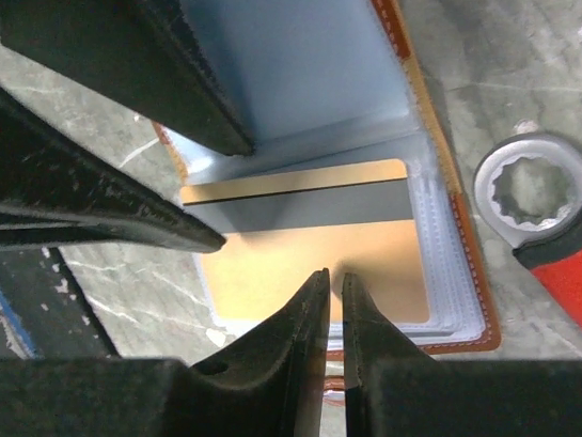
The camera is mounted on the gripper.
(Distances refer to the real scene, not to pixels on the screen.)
[INFO] measured distance the spot at (505, 296) to the spot at (581, 352): 1.2in.
[INFO] the spot at (520, 172) depth: 5.0in.
[INFO] the spot at (269, 97) depth: 5.7in.
[INFO] camera-nearest of the spot at (505, 296) and the spot at (505, 150): The spot at (505, 150).
